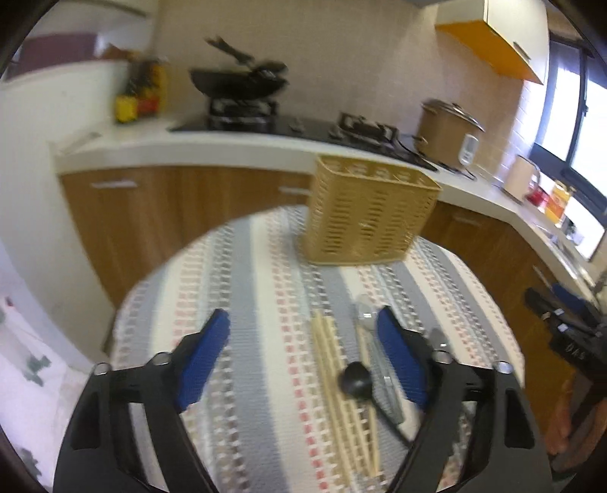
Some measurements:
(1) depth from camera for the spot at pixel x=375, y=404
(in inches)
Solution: 7.7 inches
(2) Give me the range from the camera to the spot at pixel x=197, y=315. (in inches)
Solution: 9.7 inches
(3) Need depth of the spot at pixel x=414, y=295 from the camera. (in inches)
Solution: 12.7 inches
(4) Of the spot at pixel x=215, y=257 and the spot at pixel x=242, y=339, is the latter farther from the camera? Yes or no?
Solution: No
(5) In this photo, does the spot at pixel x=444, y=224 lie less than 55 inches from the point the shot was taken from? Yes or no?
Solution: Yes
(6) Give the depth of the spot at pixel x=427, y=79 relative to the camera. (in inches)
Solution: 30.1 inches
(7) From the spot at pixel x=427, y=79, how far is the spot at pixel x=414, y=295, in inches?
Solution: 42.1 inches
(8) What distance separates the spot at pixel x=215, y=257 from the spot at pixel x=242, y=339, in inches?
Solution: 5.3 inches
